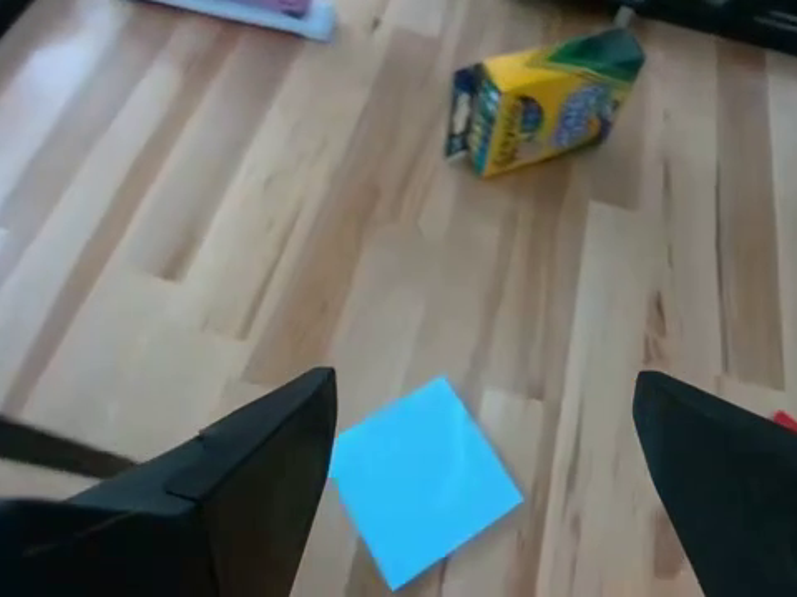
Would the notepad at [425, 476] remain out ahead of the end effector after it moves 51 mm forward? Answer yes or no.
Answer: yes
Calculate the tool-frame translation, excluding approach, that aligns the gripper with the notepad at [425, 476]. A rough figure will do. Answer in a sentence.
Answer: The gripper is lined up with the notepad at [425, 476] once it moves 22 mm to the left and 116 mm down.
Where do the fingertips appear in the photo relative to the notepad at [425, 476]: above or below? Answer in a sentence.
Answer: The fingertips appear above the notepad at [425, 476] in the photo.
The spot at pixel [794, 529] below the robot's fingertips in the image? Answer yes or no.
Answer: Yes.
